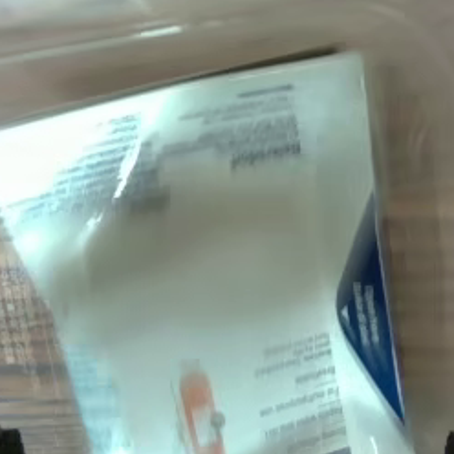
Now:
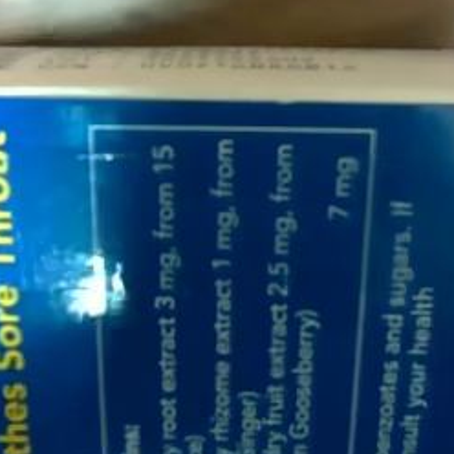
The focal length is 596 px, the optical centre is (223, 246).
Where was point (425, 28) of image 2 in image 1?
out of view
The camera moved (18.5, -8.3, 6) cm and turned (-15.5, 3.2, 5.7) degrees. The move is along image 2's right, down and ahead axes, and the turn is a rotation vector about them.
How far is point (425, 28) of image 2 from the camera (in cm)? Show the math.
In image 1: out of view, so can't triangulate
Depth by eye ≈ 7.5 cm
